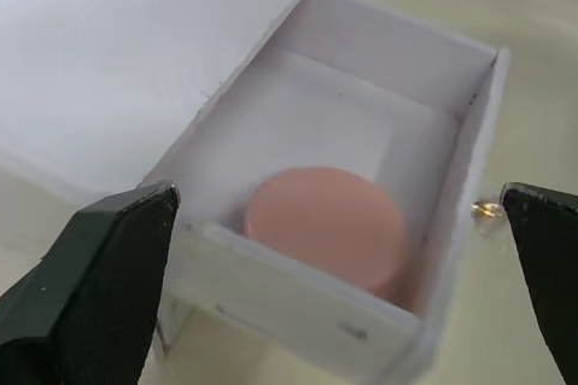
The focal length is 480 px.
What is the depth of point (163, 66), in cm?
16.5
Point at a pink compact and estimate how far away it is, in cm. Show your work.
Location: (327, 217)
Opposite edges: (261, 188), (407, 253)
Apparent size = sqrt((407 - 261)^2 + (253 - 188)^2) = 160 px
Physical size ≈ 5.4 cm
Depth = focal length * physical size / apparent size = 480 * 5.4 / 160 = 16.2 cm
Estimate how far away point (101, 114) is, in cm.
14.6
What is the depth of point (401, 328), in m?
0.12
